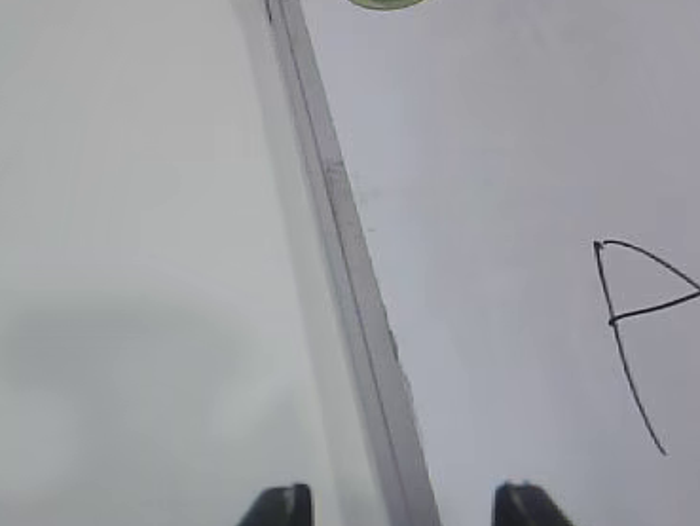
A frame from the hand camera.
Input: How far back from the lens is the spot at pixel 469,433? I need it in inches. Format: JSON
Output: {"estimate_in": 14.4}
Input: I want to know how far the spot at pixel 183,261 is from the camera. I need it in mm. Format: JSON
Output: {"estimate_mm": 443}
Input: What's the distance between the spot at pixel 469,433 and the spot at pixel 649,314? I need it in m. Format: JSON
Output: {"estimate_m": 0.099}
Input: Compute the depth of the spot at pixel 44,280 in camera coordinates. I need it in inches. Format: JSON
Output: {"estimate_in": 17.4}
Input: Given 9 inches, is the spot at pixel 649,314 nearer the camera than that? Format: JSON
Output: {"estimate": false}
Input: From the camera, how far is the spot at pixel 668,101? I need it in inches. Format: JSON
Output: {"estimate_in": 19.1}
